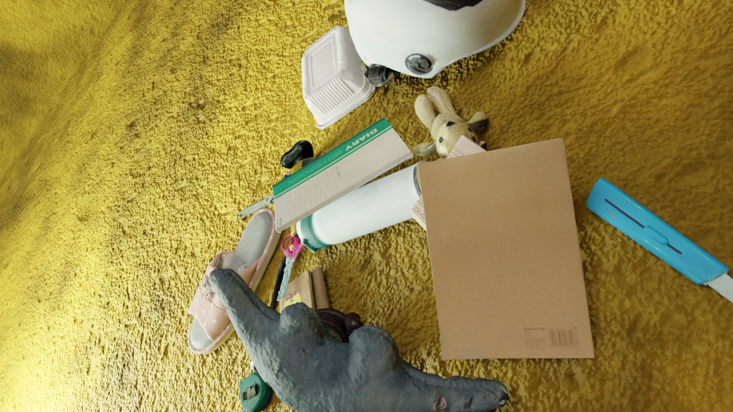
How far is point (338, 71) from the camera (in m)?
0.889
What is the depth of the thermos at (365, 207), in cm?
72.9
